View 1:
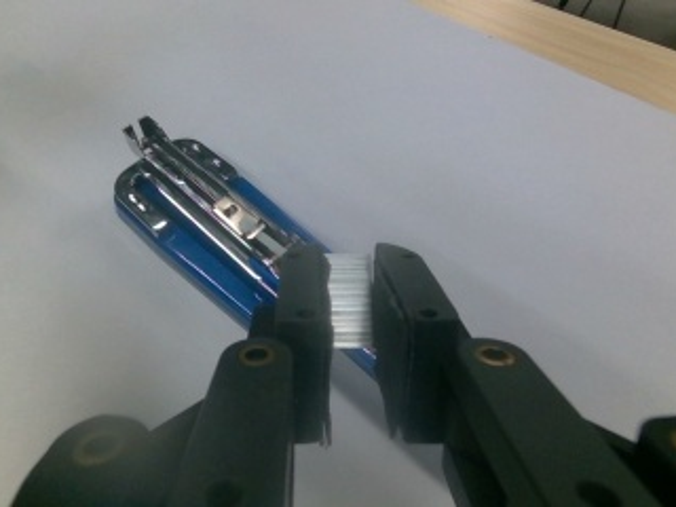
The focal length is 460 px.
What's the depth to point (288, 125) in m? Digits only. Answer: 0.274
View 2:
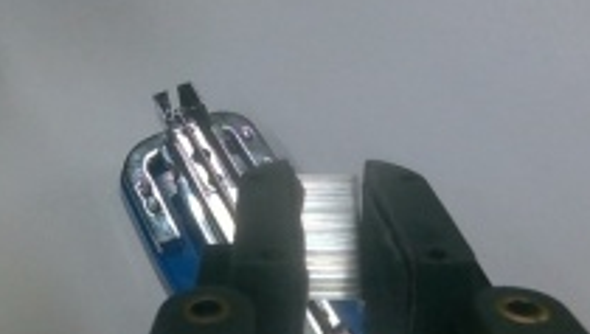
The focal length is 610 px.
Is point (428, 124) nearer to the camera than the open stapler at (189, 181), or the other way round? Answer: open stapler at (189, 181)
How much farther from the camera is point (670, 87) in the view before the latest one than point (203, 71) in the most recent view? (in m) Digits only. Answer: 0.047
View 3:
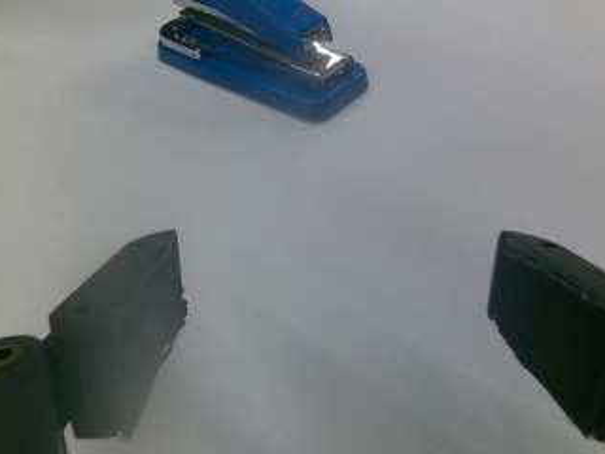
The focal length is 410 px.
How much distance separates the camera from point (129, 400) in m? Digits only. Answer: 0.067
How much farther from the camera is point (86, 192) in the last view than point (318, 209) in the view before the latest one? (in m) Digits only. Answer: 0.088
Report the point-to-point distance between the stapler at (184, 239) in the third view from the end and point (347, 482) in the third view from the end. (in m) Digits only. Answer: 0.126
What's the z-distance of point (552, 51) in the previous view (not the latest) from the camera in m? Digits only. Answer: 0.282
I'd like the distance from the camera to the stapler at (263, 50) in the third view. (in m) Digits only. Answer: 0.215
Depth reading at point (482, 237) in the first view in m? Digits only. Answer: 0.227
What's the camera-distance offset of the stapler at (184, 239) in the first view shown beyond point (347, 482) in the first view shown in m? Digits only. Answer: 0.046
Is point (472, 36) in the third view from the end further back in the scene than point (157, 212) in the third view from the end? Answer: Yep
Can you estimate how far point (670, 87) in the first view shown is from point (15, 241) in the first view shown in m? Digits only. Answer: 0.416
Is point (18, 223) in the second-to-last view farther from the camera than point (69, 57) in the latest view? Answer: Nope
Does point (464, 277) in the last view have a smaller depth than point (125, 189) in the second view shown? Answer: Yep
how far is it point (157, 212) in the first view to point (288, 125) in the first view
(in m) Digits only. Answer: 0.099
